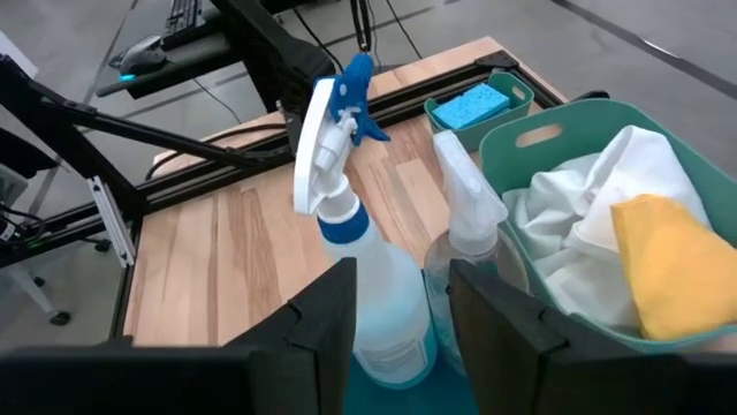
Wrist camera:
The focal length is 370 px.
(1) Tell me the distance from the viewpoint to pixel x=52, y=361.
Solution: 3.5 centimeters
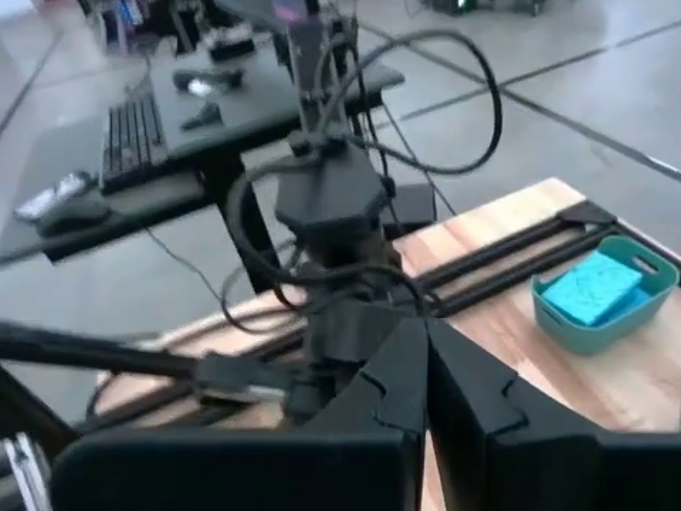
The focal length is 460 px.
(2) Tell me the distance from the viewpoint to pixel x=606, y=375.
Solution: 48.0 centimeters
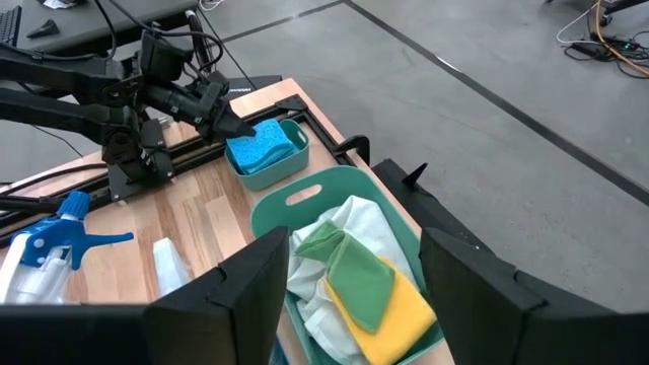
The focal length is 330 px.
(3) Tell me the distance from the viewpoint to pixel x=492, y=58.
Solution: 230.8 centimeters
